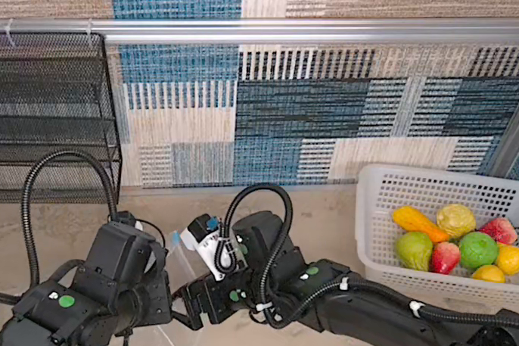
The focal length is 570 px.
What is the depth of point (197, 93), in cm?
109.2
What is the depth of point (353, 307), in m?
0.624
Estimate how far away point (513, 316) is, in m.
0.527
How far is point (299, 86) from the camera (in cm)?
108.4
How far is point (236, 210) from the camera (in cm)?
80.5
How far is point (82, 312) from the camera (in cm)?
55.0
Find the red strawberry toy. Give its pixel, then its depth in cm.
(445, 256), 103.8 cm
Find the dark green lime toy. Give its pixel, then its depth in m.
(477, 250), 1.041 m
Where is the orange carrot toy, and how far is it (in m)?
(408, 218), 1.119 m
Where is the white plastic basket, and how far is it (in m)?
(491, 232), 1.079 m
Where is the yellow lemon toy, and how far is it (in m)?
(511, 259), 1.037 m
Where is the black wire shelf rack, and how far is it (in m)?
(2, 117), 1.112 m
